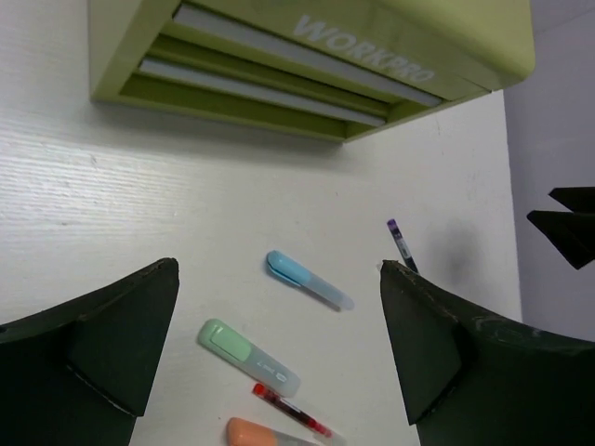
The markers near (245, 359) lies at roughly 13 inches from the camera.
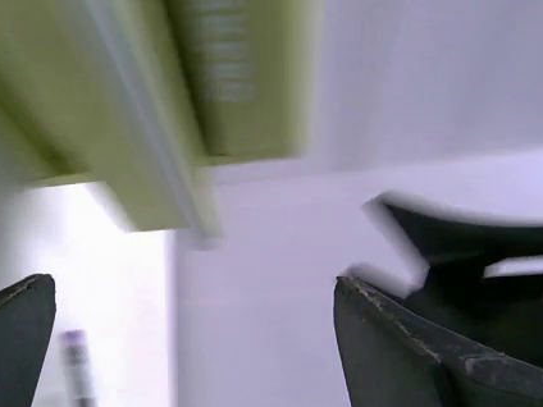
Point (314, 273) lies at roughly 36 inches from the camera.
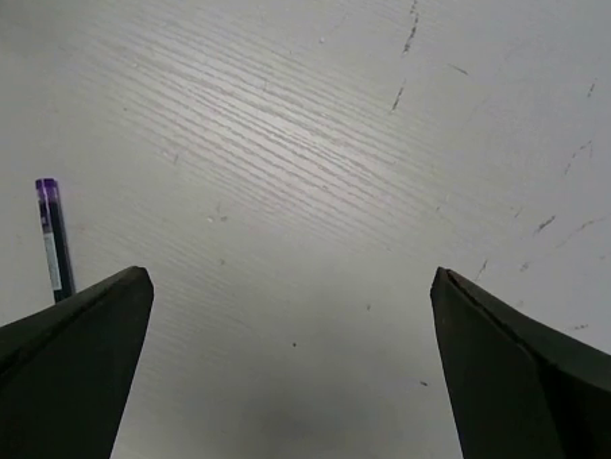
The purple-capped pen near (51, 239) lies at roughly 11 inches from the camera.
